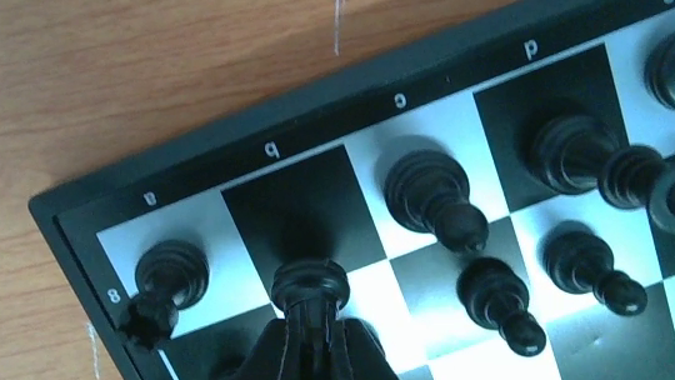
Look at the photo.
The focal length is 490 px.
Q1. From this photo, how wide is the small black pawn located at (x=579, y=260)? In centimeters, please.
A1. ~1.2 cm

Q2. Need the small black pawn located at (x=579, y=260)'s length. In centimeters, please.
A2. ~2.4 cm

